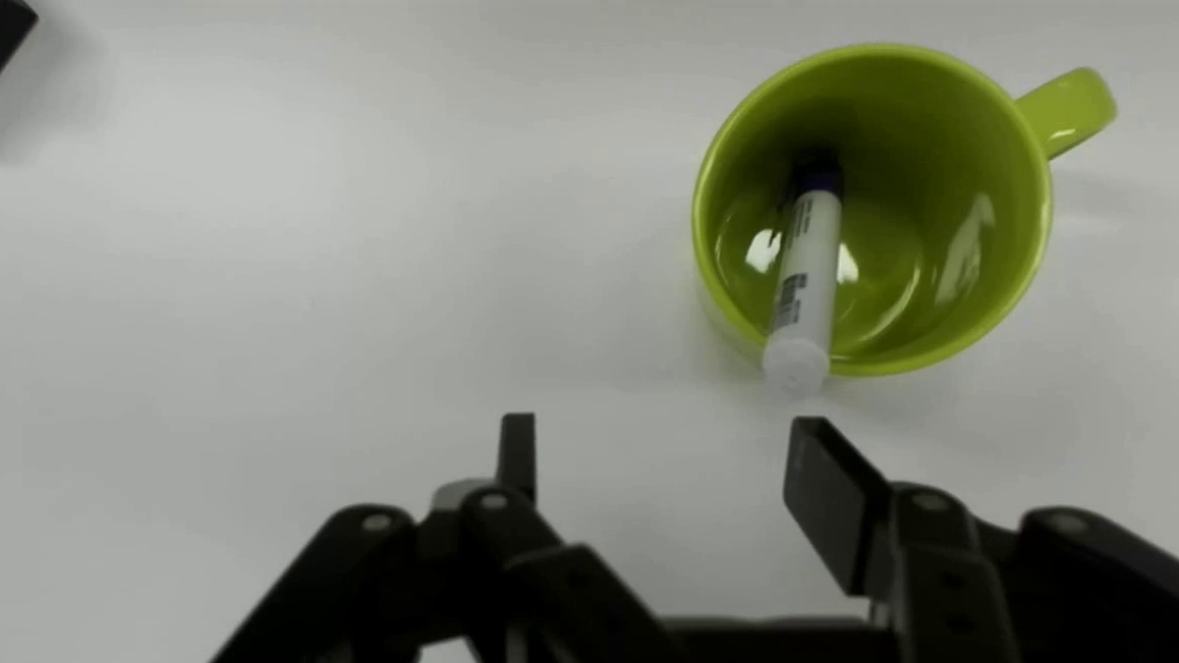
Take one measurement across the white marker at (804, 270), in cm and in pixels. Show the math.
True span ≈ 1.4 cm
Opposite edges: (780, 268), (837, 274)
Span in the image = sqrt((837 - 780)^2 + (274 - 268)^2) = 57 px
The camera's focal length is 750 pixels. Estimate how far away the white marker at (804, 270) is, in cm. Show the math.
Distance from the camera = focal length * true span / span in the image = 750 * 1.4 / 57 = 18.4 cm
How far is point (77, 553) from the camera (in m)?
0.355
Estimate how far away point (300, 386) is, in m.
0.330
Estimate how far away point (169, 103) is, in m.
0.349
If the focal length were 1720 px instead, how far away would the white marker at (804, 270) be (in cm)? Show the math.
Distance from the camera = focal length * true span / span in the image = 1720 * 1.4 / 57 = 42.2 cm
